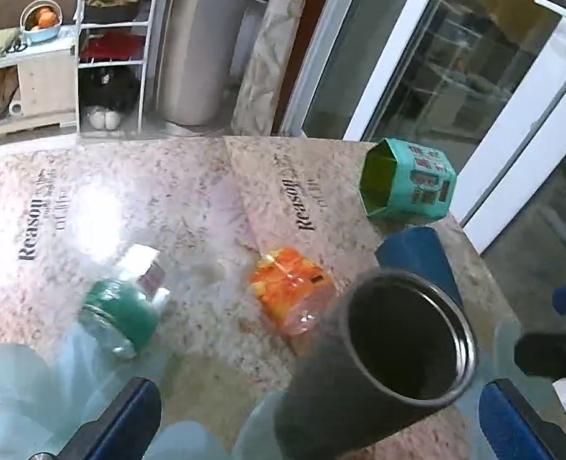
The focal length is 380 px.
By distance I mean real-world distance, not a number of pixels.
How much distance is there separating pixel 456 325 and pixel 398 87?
1146 millimetres

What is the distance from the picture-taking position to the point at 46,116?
1.45 m

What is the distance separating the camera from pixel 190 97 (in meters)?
1.62

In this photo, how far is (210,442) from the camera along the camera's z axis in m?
0.26

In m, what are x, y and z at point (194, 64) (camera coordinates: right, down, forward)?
(-0.393, -0.717, 1.515)

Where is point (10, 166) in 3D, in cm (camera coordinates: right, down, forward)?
(-35.2, -9.1, 39.4)

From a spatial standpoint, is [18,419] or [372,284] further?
[18,419]

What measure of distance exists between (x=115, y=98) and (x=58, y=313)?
1.56m

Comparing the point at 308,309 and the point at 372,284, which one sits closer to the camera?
the point at 372,284

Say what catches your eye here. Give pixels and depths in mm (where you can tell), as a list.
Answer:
- marble table (210, 208): 428 mm
- black steel-rimmed cup (372, 375)

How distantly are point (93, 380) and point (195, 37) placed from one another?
1494 millimetres

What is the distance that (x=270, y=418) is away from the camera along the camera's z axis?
0.29m

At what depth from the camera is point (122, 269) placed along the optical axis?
0.28 metres

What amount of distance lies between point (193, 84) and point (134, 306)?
1.52m

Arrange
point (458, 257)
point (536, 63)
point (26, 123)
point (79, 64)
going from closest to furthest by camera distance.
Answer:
point (458, 257), point (536, 63), point (79, 64), point (26, 123)

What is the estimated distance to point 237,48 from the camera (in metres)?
1.71

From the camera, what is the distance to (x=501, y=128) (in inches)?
30.50

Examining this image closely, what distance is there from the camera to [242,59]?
1.74m
